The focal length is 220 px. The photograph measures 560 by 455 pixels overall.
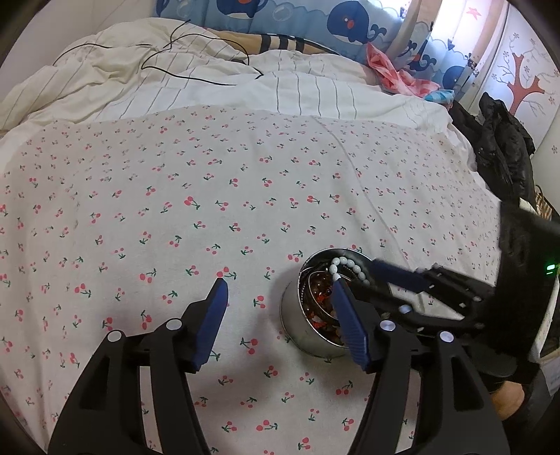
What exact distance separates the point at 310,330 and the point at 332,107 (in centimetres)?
53.0

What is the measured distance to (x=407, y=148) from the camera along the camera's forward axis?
16.97 inches

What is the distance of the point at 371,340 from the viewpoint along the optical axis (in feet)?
0.230

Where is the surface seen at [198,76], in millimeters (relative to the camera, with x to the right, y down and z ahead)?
(-206, -394, 432)

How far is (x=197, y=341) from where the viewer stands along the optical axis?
0.071m

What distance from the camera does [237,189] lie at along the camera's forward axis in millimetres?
265

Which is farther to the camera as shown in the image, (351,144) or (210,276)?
(351,144)

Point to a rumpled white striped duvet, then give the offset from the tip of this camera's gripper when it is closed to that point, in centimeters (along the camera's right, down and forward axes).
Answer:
[198, 93], offset (-17.7, -33.4, 25.8)

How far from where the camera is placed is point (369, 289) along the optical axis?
14.0 centimetres

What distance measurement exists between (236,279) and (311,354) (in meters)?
0.100

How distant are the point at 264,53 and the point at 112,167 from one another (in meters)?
0.675

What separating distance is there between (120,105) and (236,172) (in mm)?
372

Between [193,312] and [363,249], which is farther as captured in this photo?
[363,249]

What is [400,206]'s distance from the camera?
1.032ft

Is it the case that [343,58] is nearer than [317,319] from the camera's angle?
No

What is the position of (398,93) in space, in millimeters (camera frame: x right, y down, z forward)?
(472, -527, 628)

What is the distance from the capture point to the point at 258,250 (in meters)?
0.226

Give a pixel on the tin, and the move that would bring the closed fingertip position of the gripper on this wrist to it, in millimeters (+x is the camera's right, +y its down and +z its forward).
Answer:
(308, 326), offset (22, 37, 16)

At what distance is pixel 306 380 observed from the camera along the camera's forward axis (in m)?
0.156
